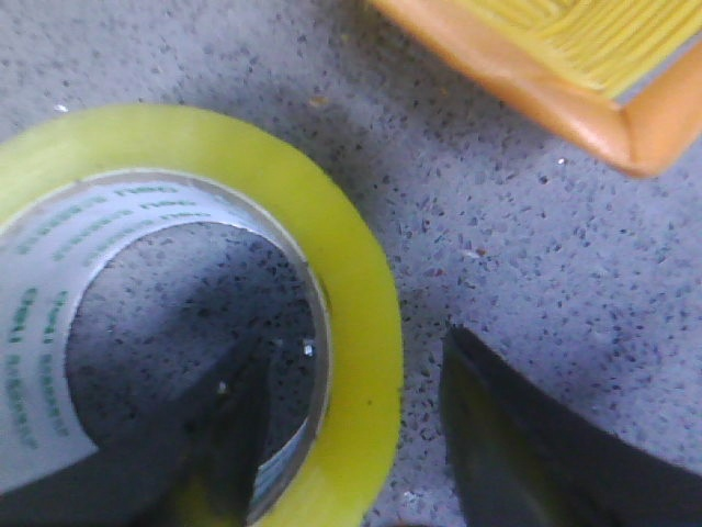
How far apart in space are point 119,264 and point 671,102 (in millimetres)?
145

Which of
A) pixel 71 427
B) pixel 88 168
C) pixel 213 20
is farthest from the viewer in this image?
pixel 213 20

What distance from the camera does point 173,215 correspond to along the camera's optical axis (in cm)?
15.0

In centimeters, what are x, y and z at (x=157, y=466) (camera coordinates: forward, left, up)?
(6.0, 2.1, -2.5)

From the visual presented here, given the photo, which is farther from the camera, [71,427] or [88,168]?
[71,427]

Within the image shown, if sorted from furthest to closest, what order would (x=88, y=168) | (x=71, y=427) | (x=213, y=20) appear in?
1. (x=213, y=20)
2. (x=71, y=427)
3. (x=88, y=168)

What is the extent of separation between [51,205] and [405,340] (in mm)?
97

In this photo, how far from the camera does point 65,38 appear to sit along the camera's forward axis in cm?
17.2

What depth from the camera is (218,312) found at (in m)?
0.158

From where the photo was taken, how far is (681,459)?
0.504 feet

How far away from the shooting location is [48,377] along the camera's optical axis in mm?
148

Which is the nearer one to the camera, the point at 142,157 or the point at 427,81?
the point at 142,157

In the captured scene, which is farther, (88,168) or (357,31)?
(357,31)

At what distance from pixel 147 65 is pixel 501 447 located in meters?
0.149

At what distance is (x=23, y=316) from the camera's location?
137 millimetres

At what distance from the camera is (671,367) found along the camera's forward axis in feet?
0.516

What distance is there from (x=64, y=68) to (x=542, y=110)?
145mm

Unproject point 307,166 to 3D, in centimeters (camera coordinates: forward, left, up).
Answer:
(11.9, 1.0, 1.6)

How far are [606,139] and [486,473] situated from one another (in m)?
0.064

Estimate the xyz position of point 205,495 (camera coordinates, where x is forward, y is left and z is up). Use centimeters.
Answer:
(7.4, 2.0, -3.4)

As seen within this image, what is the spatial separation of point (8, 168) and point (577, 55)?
0.128 m

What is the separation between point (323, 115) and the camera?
0.166m

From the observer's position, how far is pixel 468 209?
0.164 meters
